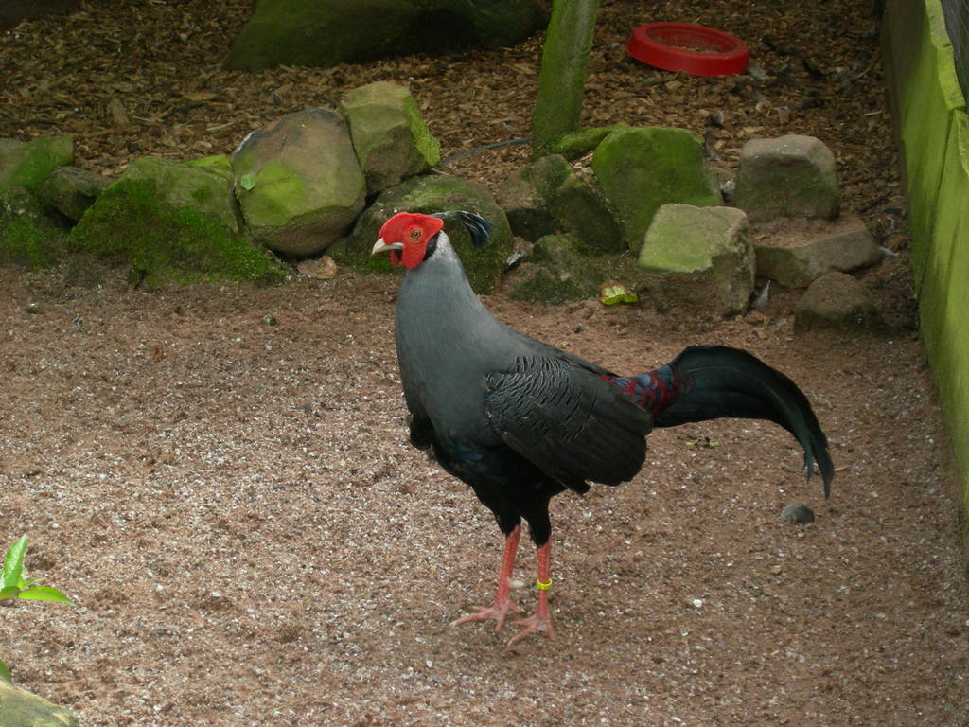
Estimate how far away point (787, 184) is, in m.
5.07
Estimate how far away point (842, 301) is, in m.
4.82
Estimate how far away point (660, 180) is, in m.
5.09
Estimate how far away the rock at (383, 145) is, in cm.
525.0
